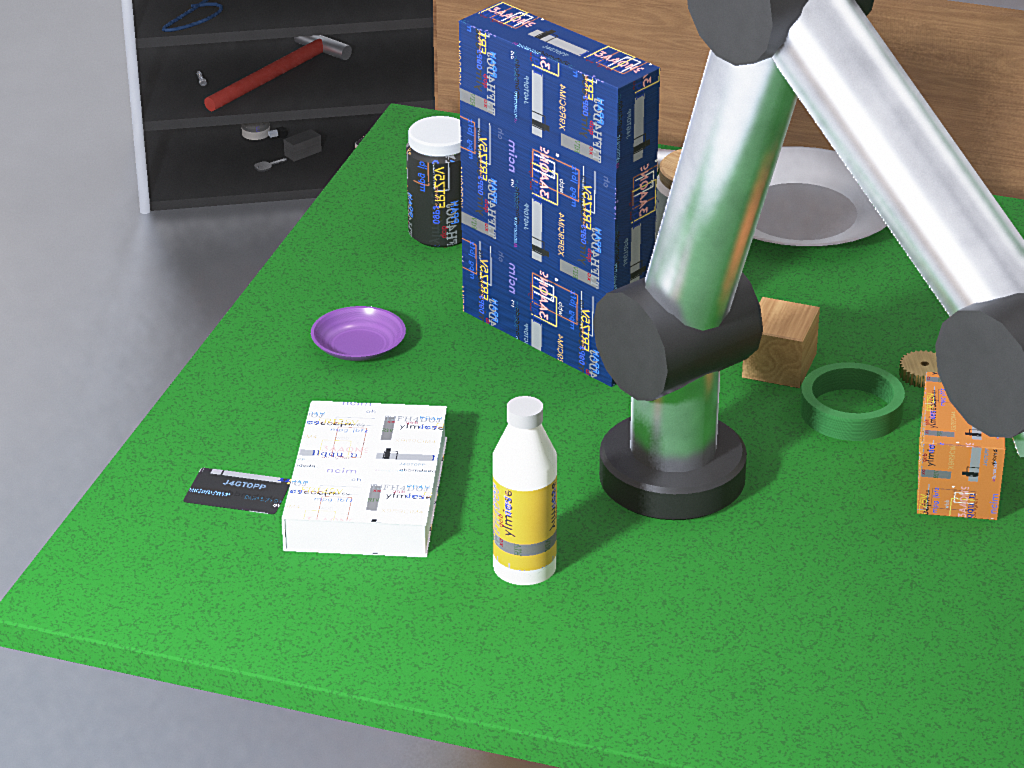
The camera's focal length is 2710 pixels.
the bottle_width: 0.05 metres
dist the block near [784, 343] to the bottle near [524, 497]: 0.39 metres
